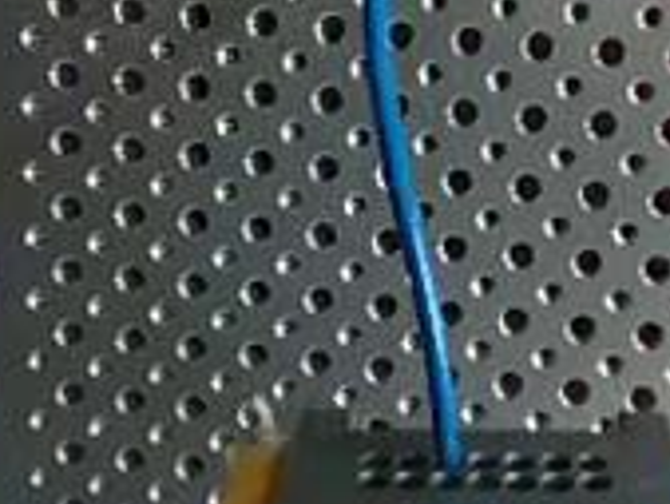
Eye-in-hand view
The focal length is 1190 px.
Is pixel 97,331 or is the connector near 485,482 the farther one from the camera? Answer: pixel 97,331
